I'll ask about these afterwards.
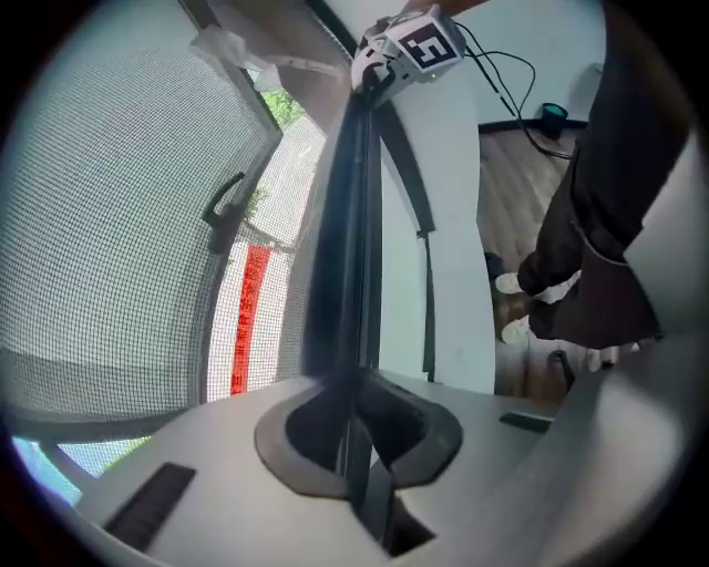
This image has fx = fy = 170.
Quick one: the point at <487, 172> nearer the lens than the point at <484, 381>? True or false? False.
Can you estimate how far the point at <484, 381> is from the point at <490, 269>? About 0.587m, straight-line.
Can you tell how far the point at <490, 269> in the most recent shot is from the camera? Depth: 0.779m.
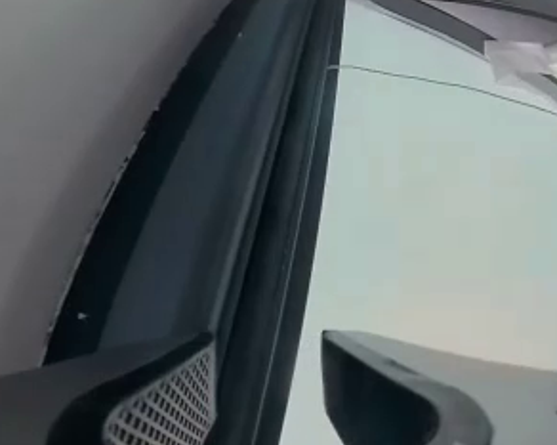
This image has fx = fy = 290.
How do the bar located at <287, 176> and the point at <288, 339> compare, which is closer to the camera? Closer: the point at <288, 339>
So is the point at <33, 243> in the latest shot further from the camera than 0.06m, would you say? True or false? True.
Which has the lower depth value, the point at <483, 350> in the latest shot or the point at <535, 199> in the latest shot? Pretty sure it's the point at <483, 350> in the latest shot.
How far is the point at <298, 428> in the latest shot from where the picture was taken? 0.210m, roughly.
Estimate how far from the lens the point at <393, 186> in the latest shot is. 0.312m, roughly.
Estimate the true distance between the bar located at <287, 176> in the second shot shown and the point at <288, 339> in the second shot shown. I get 0.091m.
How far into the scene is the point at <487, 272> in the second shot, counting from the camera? 0.295m or so.
